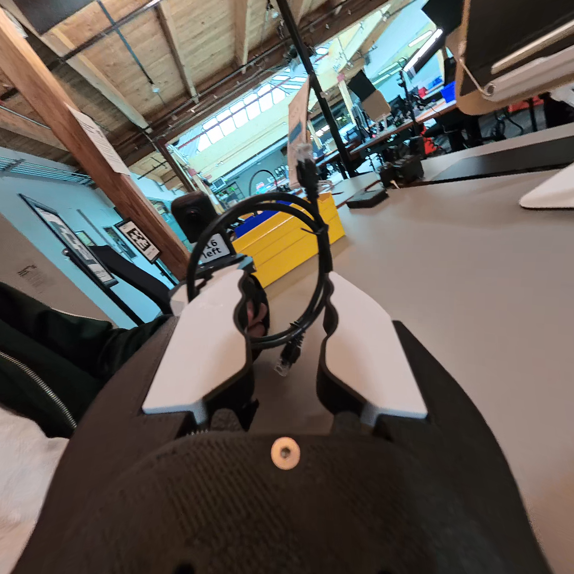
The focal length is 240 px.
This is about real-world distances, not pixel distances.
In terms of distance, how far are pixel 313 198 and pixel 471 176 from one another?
1.495 ft

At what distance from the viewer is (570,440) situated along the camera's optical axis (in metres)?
0.12

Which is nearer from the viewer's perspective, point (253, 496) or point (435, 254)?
point (253, 496)

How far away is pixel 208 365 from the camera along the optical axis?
0.07 meters

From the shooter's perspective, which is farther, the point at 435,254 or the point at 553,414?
the point at 435,254

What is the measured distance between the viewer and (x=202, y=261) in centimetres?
30.9

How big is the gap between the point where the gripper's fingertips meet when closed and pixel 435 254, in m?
0.26

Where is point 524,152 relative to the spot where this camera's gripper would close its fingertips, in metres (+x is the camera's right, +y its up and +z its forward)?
(0.417, 0.230, 0.277)

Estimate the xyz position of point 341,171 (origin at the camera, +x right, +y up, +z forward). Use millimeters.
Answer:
(969, 2047, 4255)

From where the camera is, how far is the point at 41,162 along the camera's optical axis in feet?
13.24

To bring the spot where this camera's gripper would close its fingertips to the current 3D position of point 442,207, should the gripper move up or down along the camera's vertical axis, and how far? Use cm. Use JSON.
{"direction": "up", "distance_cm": 12.9}

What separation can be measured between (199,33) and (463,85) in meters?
5.59

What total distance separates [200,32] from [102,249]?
4.83m

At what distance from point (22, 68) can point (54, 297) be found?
286.7 cm

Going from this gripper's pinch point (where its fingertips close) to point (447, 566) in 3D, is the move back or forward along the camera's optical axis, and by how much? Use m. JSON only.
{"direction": "back", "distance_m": 0.108}

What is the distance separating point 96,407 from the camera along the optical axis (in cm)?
6.2

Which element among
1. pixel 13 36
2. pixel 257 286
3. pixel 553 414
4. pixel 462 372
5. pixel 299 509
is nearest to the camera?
pixel 299 509

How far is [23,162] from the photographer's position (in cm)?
355.7

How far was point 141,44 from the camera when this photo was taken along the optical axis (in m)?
3.50

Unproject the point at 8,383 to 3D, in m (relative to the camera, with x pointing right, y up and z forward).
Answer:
(-0.302, -0.105, 0.262)

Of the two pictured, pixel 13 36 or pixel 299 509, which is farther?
pixel 13 36

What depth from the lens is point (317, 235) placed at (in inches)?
7.64

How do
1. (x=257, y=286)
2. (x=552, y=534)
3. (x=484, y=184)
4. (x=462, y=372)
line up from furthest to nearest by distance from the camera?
1. (x=484, y=184)
2. (x=257, y=286)
3. (x=462, y=372)
4. (x=552, y=534)

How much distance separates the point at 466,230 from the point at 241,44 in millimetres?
6167

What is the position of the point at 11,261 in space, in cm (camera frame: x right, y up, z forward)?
(-353.5, 32.4, 308.7)

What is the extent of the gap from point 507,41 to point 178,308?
0.39m

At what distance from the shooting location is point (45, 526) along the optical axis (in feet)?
0.14
